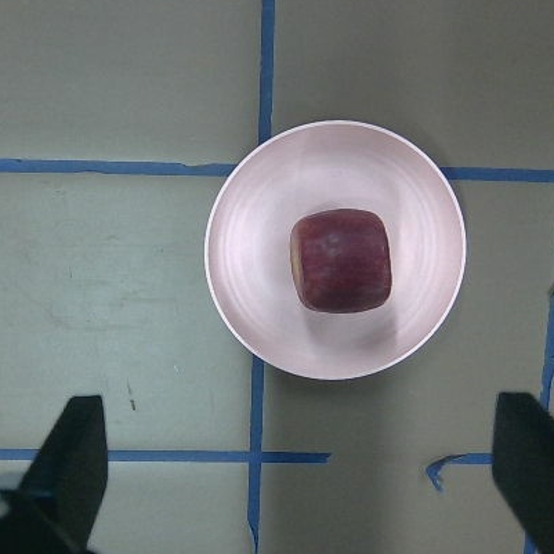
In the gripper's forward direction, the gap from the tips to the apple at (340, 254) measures 10.7 inches.
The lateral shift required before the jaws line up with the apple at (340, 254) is 1.6 inches right.
